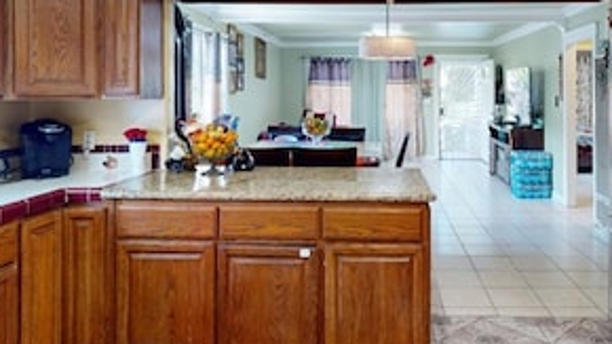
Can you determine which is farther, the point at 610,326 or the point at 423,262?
the point at 610,326

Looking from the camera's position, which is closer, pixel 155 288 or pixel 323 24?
pixel 155 288

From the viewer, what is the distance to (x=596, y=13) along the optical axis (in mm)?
4550

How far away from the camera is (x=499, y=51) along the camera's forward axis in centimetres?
906

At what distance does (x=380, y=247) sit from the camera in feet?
8.09

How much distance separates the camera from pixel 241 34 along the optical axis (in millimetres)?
7366

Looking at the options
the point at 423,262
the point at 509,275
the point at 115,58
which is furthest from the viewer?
the point at 509,275

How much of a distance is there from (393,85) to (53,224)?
26.1 ft

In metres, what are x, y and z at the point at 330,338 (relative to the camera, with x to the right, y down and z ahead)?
(0.13, 0.73, 2.56)

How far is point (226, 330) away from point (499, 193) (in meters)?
5.17

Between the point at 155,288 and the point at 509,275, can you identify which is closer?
the point at 155,288

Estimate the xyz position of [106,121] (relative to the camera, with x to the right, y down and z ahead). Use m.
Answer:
(-1.12, -0.32, 3.27)

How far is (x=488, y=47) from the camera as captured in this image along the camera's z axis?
932cm

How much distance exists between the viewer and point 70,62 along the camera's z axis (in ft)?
9.37

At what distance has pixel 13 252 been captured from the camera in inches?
93.7

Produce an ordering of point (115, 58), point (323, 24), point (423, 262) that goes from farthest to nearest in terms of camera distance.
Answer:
point (323, 24), point (115, 58), point (423, 262)

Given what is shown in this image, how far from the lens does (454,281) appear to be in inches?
150

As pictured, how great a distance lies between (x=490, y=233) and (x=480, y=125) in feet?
16.9

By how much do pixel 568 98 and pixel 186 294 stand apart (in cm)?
492

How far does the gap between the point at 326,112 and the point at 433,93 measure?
80.8 inches

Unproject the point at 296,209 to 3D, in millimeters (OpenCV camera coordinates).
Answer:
(-23, 155, 2512)

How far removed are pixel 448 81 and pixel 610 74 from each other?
749cm
